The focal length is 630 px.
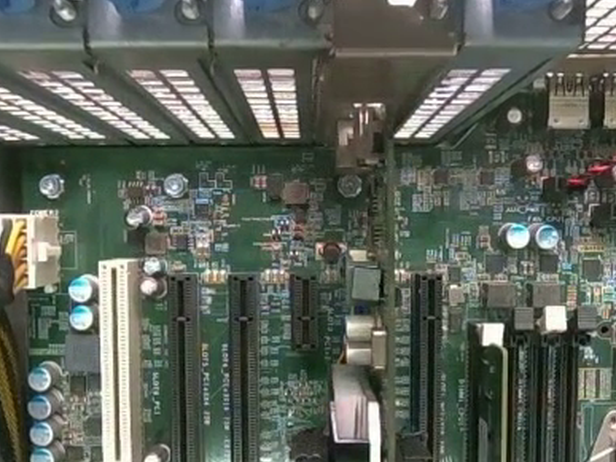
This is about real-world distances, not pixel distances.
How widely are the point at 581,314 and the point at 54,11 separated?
16.9cm

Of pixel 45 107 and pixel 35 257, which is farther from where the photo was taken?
pixel 35 257

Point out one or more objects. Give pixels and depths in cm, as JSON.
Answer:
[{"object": "gpu", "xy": [357, 461], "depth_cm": 12.8}, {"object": "green motherboard", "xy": [292, 222], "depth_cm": 21.4}]

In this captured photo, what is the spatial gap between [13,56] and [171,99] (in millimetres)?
41

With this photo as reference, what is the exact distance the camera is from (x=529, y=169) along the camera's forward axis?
7.97 inches

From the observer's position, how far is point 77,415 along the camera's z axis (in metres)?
0.213

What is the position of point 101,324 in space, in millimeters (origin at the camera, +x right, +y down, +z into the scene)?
(-66, 30, 201)

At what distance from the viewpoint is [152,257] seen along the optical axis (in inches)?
8.44

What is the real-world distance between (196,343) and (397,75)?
0.414 ft

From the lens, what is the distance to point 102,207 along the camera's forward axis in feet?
0.705

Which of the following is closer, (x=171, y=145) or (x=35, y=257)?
(x=35, y=257)

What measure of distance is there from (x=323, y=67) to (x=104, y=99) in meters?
0.056

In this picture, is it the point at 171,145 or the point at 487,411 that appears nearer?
the point at 487,411

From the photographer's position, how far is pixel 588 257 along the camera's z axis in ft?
0.698

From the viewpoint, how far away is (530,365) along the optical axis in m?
0.210

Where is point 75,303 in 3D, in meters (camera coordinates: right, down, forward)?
(-0.078, 0.024, 0.210)

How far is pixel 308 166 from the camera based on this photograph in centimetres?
21.5

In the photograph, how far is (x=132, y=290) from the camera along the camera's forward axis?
205 millimetres
